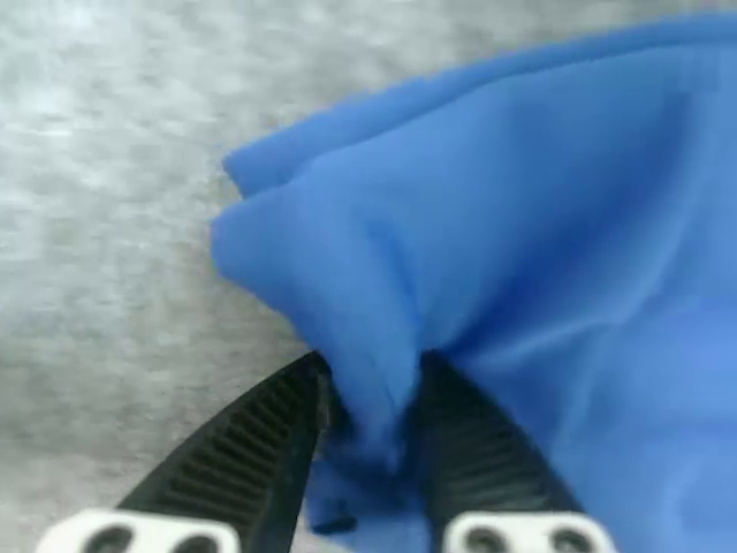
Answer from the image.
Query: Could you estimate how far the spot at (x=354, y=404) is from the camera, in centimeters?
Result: 12.1 cm
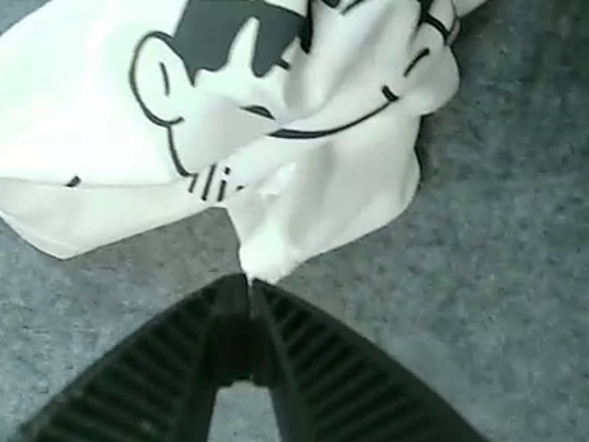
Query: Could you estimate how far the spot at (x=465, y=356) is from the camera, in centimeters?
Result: 26.3 cm
